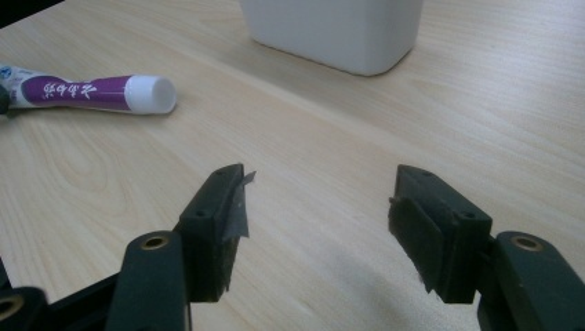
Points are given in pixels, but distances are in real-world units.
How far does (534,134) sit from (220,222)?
186mm

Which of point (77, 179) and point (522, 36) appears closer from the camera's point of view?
point (77, 179)

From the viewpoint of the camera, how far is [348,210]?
15.8 centimetres

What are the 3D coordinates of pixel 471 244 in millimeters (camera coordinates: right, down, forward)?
(42, 18, 69)

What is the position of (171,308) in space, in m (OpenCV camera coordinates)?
(-0.019, 0.023, 0.048)

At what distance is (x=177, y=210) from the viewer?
0.17m

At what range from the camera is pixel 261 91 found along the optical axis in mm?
232

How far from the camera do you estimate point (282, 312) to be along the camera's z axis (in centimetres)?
13.1

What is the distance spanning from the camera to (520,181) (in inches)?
6.02

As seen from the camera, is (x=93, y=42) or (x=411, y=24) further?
(x=93, y=42)

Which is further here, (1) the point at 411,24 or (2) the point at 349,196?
(1) the point at 411,24

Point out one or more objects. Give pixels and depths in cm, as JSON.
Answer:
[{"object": "holder", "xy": [338, 31], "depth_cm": 20.6}]

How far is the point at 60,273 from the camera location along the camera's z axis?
16.1 cm

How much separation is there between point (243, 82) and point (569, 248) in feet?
0.73

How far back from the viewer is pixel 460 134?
0.18 metres

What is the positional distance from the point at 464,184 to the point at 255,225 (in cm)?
11.2

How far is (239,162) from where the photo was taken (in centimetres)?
19.1

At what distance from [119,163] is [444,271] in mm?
209
